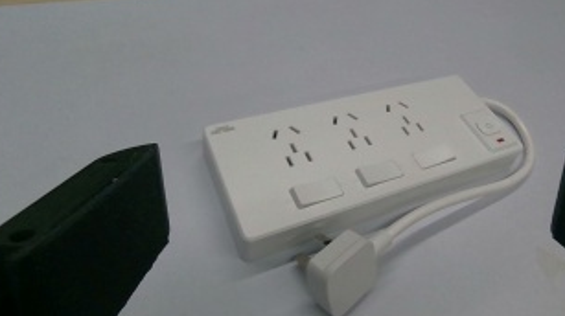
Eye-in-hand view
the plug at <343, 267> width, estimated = 1.6 in
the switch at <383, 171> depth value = 10.0 in
